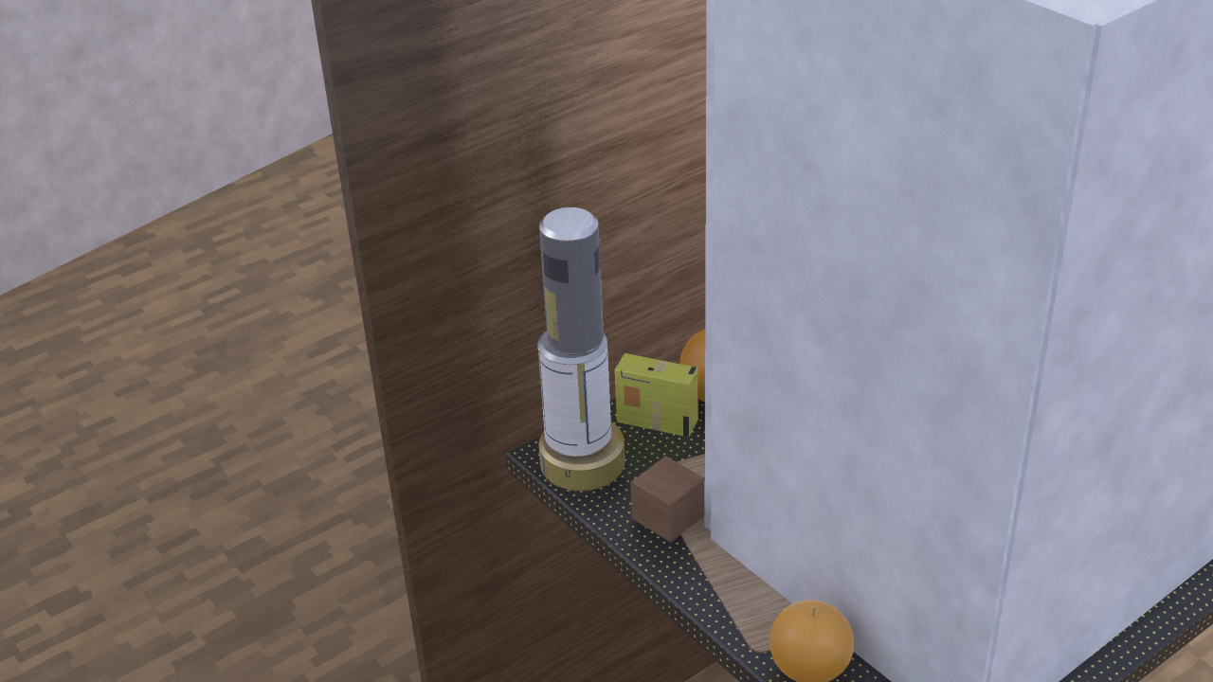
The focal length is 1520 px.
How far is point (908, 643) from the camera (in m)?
1.252
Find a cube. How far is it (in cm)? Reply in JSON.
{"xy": [668, 498], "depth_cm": 141.5}
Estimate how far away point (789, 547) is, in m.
1.337
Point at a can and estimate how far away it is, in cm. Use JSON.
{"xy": [571, 280], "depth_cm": 136.8}
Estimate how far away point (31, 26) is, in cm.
322.5
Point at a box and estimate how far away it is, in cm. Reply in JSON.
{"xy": [656, 394], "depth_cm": 154.5}
